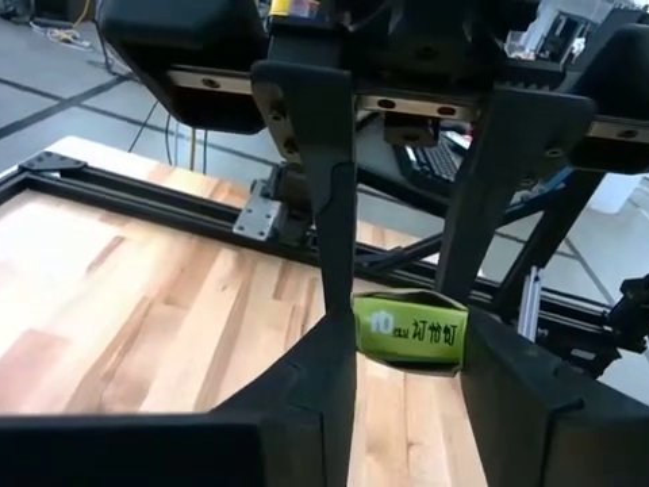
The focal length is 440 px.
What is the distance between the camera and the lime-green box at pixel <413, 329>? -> From where the picture was taken, the lime-green box at pixel <413, 329> is about 9cm away.
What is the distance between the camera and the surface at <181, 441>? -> From where the picture was taken, the surface at <181, 441> is about 4cm away.
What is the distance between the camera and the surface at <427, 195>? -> From where the picture was taken, the surface at <427, 195> is about 91cm away.
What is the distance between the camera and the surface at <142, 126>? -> From where the picture was taken, the surface at <142, 126> is about 292cm away.
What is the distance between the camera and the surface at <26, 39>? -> From where the picture was taken, the surface at <26, 39> is about 355cm away.
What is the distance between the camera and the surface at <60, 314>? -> From where the picture was taken, the surface at <60, 314> is about 48cm away.
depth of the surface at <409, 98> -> From where the picture was taken, the surface at <409, 98> is about 14cm away.
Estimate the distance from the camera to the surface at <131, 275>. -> Seen from the camera, the surface at <131, 275> lies at a depth of 56cm.
